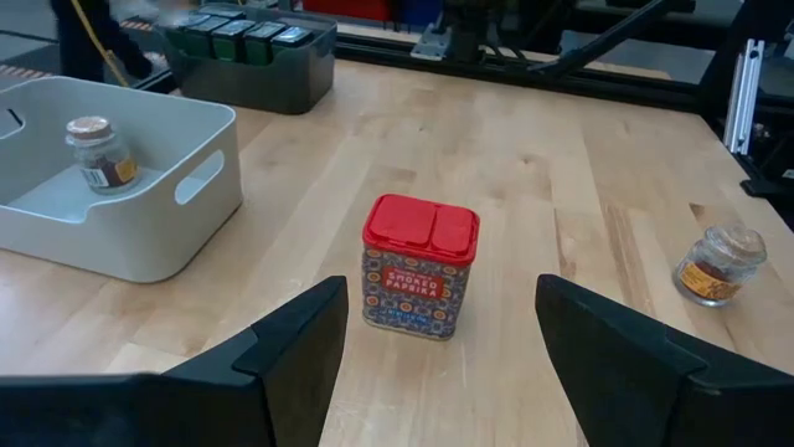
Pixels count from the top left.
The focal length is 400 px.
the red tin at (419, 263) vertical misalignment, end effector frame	Down 4.2 centimeters.
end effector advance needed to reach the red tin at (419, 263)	11.1 centimeters.
